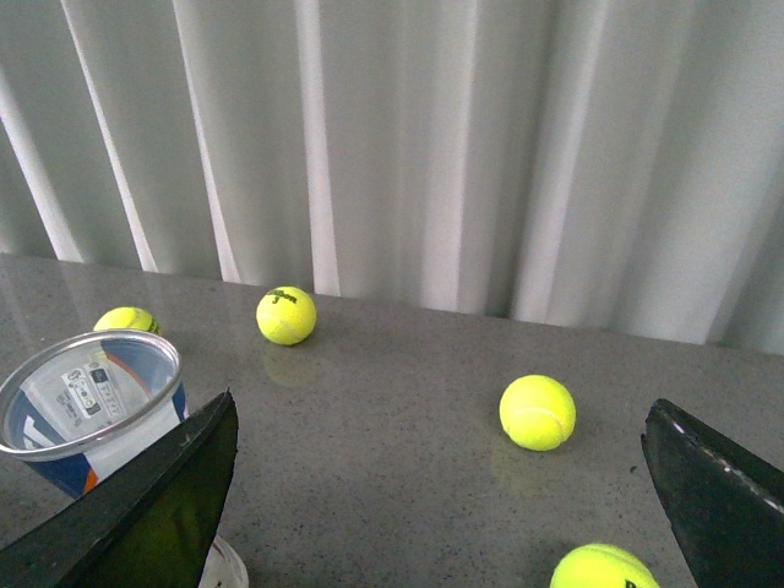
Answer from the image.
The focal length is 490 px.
**Question:** Exercise: find the lateral displacement from the fingertips to the tennis can at 92,412.
a. left 16.1 cm
b. right 16.1 cm
**Answer:** a.

**Question:** How far in front of the end effector tip, along its axis, is the tennis can at 92,412?
a. 3.6 cm
b. 6.2 cm
c. 10.8 cm
**Answer:** c.

**Question:** Along the gripper frame's vertical axis, how far is the tennis can at 92,412 from where the gripper points?
a. up 10.3 cm
b. down 10.3 cm
**Answer:** b.

